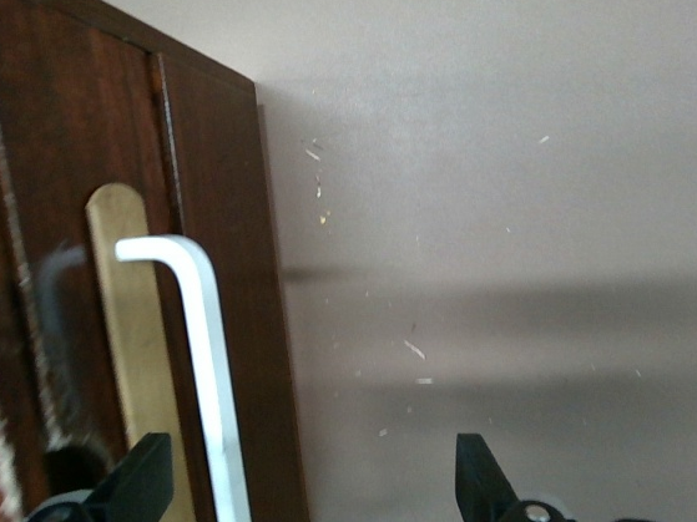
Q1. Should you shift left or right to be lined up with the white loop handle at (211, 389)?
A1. left

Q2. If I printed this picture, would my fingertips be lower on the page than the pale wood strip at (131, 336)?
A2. yes

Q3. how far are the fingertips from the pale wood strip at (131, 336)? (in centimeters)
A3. around 7.6cm

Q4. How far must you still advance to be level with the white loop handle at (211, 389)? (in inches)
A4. around 0.4in

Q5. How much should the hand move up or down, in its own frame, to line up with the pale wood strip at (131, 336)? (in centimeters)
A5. up by 3.7cm

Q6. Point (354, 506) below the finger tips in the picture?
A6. yes

